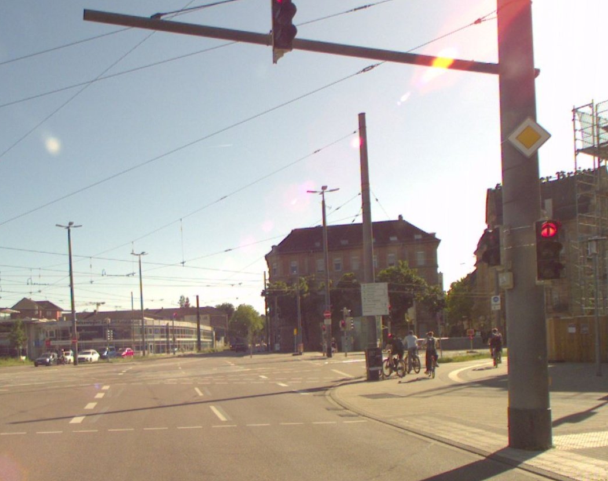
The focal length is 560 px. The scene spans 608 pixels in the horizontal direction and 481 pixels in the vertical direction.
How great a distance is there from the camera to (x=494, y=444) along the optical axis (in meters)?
9.11

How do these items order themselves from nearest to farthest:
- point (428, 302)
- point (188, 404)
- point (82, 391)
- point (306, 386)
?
point (188, 404) → point (82, 391) → point (306, 386) → point (428, 302)

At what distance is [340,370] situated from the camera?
30.0 m

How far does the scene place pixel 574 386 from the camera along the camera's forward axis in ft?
54.4

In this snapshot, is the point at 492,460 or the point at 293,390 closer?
the point at 492,460

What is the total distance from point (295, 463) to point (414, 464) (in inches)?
58.6

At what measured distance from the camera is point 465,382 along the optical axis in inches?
764

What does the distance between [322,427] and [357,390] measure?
302 inches

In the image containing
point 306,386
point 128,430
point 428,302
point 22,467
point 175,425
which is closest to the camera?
point 22,467

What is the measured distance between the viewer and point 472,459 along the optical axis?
8.00 m

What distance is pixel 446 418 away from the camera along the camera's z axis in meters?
11.9

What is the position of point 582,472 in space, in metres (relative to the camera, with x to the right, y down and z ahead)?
(3.04, 2.65, 7.20)

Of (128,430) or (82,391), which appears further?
(82,391)

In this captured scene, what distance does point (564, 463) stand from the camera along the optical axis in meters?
7.73

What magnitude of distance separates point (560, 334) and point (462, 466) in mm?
24157

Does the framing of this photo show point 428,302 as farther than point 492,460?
Yes

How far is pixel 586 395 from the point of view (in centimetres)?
1450

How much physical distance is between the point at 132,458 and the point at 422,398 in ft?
32.3

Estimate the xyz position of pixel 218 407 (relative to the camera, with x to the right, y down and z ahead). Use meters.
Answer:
(-2.16, 4.18, 14.13)

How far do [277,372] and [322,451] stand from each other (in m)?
20.3

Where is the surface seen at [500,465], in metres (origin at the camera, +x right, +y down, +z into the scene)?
(2.38, 2.81, 7.69)

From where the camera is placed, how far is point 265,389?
759 inches

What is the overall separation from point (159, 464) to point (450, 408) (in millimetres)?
8067
